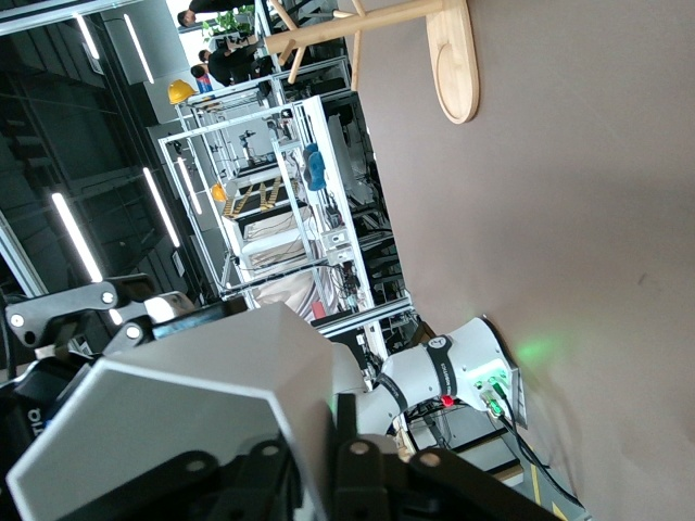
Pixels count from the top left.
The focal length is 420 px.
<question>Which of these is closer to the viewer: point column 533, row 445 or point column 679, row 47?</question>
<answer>point column 679, row 47</answer>
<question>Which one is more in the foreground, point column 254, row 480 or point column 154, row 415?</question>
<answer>point column 254, row 480</answer>
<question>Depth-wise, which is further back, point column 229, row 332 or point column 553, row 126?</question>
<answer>point column 553, row 126</answer>
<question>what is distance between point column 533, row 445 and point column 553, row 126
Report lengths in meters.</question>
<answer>0.688 meters</answer>
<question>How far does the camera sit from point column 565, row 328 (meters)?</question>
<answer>0.630 meters</answer>
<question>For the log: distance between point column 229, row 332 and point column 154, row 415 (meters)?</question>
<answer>0.042 meters</answer>
